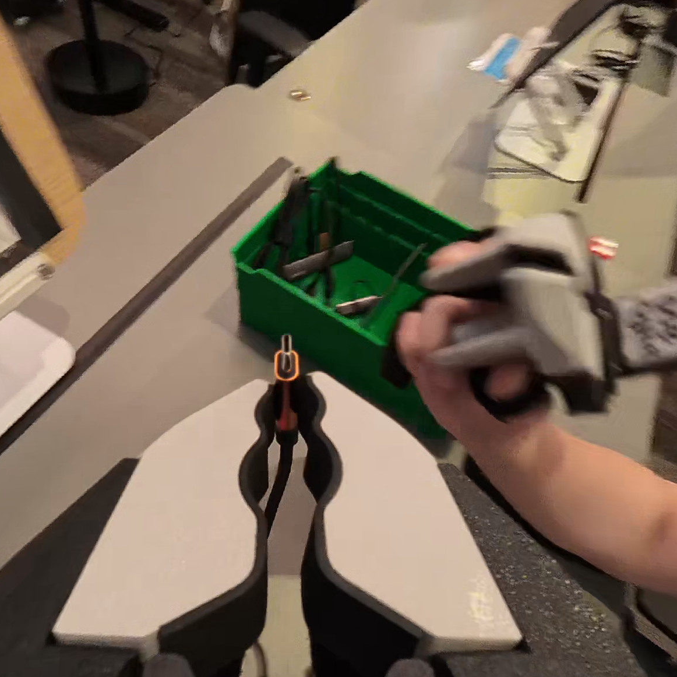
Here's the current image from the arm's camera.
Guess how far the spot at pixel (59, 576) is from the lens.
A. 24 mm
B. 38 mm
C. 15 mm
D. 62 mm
D
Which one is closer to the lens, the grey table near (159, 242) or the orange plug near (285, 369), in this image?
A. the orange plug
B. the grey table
A
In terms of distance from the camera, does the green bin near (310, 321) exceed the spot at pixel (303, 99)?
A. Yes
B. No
B
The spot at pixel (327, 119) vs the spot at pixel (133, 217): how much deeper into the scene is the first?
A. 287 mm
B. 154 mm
A
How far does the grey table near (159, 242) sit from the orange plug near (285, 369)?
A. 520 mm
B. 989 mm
A
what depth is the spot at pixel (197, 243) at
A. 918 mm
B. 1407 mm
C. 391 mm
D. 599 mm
D
